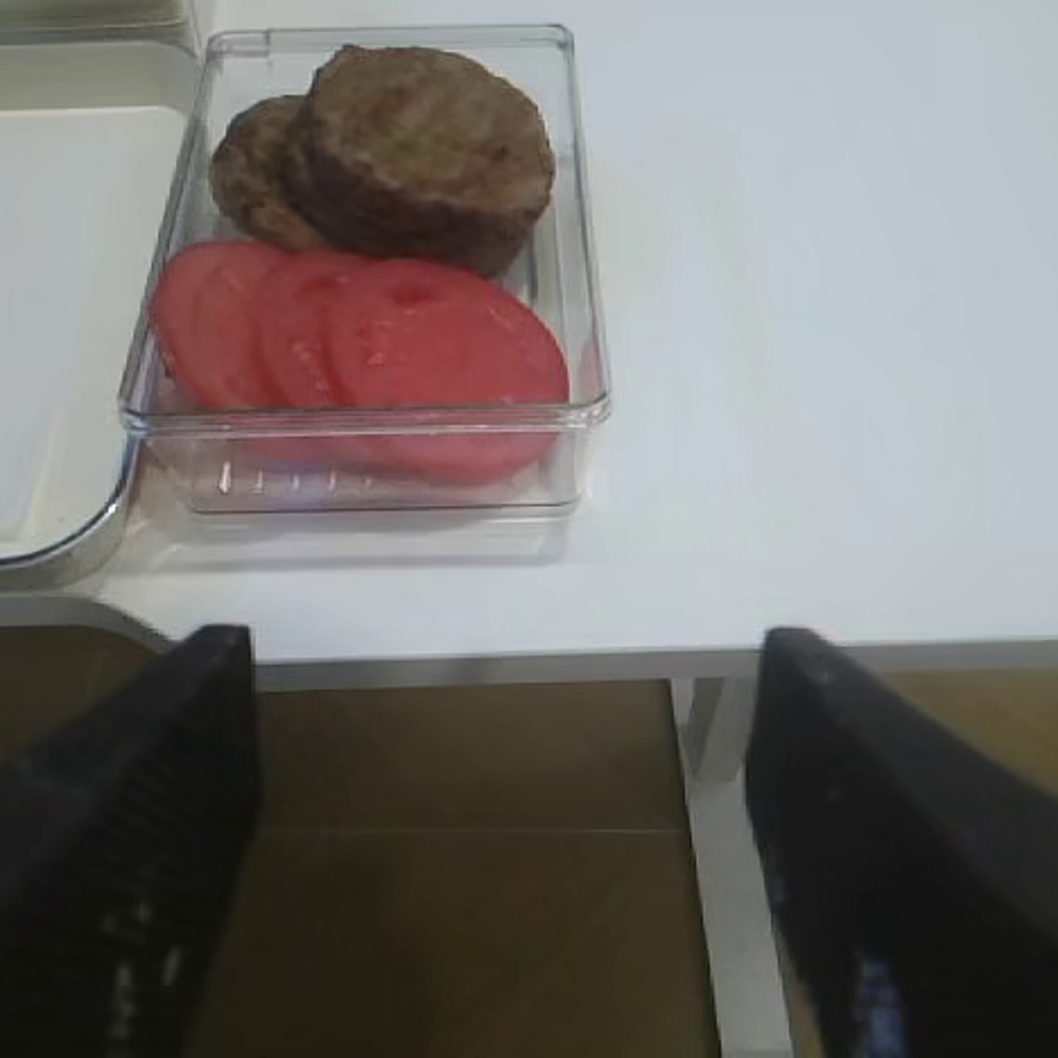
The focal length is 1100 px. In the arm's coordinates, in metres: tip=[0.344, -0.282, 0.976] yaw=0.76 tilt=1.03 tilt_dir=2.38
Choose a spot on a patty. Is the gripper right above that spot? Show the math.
Patty: pixel (247, 188)
Spot straight below the gripper: (551, 1022)
Error right in the picture ≈ -0.094 m
Error up in the picture ≈ 0.247 m
Picture right, in the arm's axes = (cos(yaw), sin(yaw)) = (cos(0.76), sin(0.76)) = (0.725, 0.689)
Picture up, in the arm's axes = (-sin(yaw), cos(yaw)) = (-0.689, 0.725)
Move = error right · picture right + error up · picture up = -0.094 · (0.725, 0.689) + 0.247 · (-0.689, 0.725) = (-0.238, 0.114) m
New position = tip + move = (0.344, -0.282) + (-0.238, 0.114) = (0.106, -0.168) m
Distance to move = √((-0.238)² + 0.114²) = 0.264 m
Lined up (within 0.02 m)? 0.264 ≥ 0.02, so no
